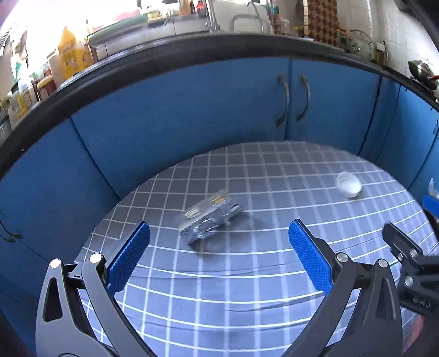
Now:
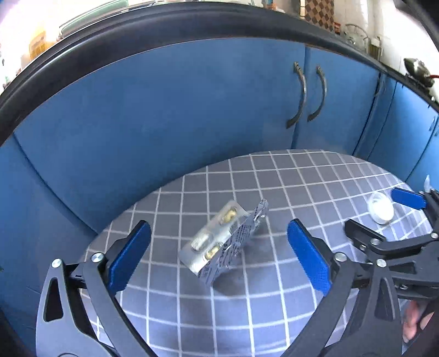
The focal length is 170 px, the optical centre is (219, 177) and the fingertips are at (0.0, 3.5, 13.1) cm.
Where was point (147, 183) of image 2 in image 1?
[162, 161]
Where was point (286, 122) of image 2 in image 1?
[275, 121]
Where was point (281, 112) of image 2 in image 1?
[269, 113]
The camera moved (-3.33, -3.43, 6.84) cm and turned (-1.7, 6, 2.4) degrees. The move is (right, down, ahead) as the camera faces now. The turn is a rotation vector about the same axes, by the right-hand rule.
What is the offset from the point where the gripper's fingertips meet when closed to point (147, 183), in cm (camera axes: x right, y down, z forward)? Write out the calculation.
Match in image 1: (162, 161)
Lens distortion: small
Corrected for the turn = (162, 161) rotated by (1.7, -6, -2.4) degrees = (140, 158)
Disparity in y = 158 - 183 = -25 px
Pixels from centre = 158 - 177 = -19 px
Depth = (focal length * move down - pixels from centre * move ahead) / disparity = (170 * (-3.43) - (-19) * 6.84) / (-25) = (-583.1 - (-129.96)) / (-25) = -453.14 / (-25) = 18.1 cm
Right of the camera: about -8.1 cm
Down from the camera: about 0.7 cm
From the fingertips = (right, down, depth) - fingertips = (-8.1, 0.7, 18.1) - (0.0, 3.5, 13.1) = (-8.1, -2.8, 5.0) cm
Between the fingers? no
